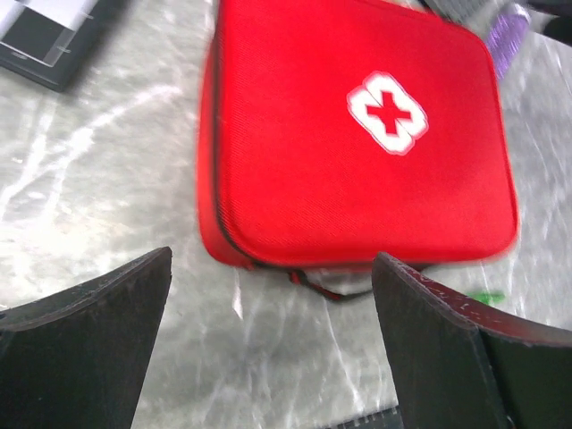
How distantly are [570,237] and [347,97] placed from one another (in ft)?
1.381

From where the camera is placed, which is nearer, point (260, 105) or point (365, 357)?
point (260, 105)

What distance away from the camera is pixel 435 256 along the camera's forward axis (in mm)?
259

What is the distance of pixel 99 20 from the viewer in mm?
279

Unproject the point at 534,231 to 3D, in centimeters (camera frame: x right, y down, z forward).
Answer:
(32.2, 1.9, 44.5)

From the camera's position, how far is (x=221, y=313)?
289 millimetres

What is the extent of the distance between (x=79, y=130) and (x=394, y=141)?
246mm

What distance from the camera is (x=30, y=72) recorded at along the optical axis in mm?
254

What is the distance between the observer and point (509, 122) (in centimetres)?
46.8

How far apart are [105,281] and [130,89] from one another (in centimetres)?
24.3

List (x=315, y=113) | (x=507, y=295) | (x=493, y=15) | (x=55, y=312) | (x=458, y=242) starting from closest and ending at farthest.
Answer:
1. (x=55, y=312)
2. (x=315, y=113)
3. (x=458, y=242)
4. (x=507, y=295)
5. (x=493, y=15)

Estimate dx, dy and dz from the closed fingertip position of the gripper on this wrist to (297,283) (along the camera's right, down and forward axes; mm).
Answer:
(17, 43, 167)

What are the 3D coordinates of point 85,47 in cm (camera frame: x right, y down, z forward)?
(-15.6, -13.2, 27.1)

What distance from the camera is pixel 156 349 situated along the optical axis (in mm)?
267

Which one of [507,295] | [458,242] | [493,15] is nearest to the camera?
[458,242]

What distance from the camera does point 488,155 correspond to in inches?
11.48

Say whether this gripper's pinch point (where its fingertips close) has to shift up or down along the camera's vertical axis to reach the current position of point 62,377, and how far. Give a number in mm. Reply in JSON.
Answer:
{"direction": "down", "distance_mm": 18}

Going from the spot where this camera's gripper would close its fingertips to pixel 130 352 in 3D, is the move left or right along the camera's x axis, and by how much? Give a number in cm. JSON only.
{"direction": "left", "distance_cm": 4.3}

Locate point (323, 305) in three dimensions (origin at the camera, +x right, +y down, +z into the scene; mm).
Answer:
(36, 81, 323)

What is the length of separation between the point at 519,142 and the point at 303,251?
1.347 feet

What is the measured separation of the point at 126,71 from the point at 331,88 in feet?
0.586

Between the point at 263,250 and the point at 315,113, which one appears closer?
the point at 263,250

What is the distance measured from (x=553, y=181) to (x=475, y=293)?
226 mm

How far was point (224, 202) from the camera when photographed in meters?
0.211

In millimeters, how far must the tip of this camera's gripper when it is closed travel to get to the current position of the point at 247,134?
104

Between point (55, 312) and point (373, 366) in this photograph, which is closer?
point (55, 312)

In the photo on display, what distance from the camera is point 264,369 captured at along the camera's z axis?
0.962 ft
